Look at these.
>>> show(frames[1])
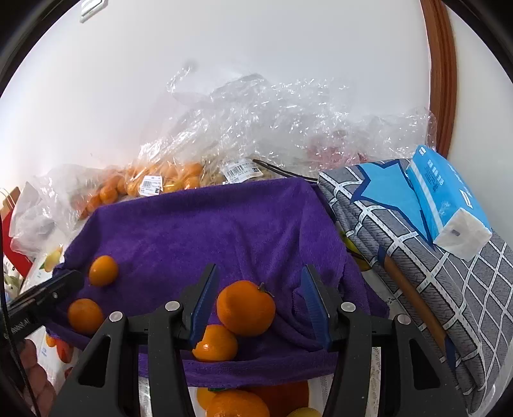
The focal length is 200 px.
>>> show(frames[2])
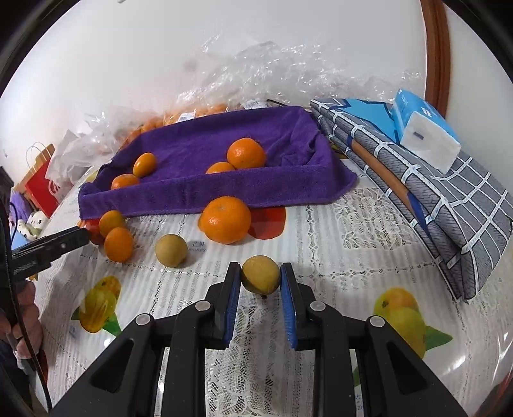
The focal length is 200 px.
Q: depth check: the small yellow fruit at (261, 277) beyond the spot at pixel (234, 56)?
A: No.
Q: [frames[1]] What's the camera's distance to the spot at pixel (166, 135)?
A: Around 33.0 cm.
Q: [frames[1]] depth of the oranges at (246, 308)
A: About 11.9 cm from the camera.
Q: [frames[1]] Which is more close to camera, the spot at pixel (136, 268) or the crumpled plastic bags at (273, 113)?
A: It looks like the spot at pixel (136, 268) is nearer.
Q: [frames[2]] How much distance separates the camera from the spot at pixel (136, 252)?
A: Somewhere near 16.7 cm.
